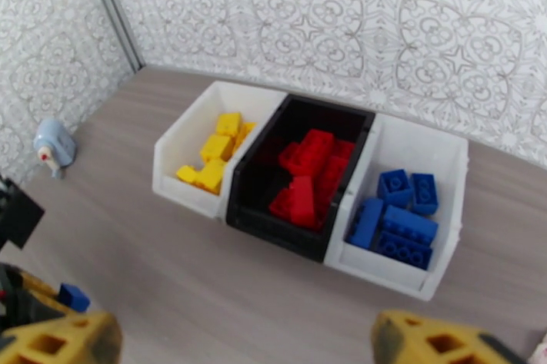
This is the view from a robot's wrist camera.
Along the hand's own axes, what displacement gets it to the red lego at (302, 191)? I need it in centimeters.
5 cm right, 9 cm down and 23 cm forward.
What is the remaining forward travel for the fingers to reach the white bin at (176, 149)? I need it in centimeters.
34 cm.
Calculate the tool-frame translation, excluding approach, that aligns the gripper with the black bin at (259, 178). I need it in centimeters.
1 cm right and 10 cm down.
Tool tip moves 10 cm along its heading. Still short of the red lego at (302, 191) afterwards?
Yes.
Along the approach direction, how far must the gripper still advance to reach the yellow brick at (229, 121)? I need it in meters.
0.40 m.
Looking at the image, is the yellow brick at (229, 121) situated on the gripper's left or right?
Left.
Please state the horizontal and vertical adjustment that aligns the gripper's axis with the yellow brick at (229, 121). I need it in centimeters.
3 cm left and 6 cm down.
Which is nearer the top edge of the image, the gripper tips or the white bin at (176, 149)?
The white bin at (176, 149).
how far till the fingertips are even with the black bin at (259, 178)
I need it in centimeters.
28 cm.
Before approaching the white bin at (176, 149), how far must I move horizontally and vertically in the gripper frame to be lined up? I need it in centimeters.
10 cm left and 8 cm down.
